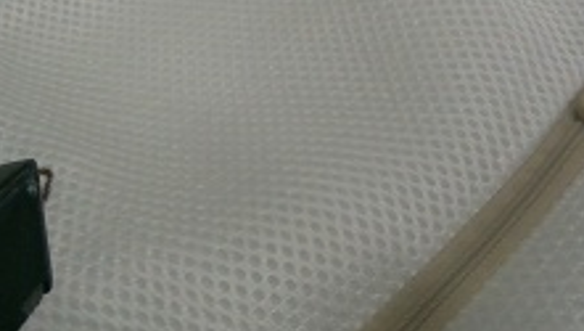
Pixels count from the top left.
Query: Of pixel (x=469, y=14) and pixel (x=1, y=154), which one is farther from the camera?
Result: pixel (x=469, y=14)
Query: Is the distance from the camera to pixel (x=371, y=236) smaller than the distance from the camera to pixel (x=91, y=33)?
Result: yep
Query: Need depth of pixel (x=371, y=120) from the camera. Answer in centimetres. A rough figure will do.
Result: ~17 centimetres
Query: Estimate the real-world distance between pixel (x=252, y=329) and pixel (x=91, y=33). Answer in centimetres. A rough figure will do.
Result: ~11 centimetres
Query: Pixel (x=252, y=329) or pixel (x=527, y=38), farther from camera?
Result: pixel (x=527, y=38)
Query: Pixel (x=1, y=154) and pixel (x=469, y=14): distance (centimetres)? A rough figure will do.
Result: ~15 centimetres
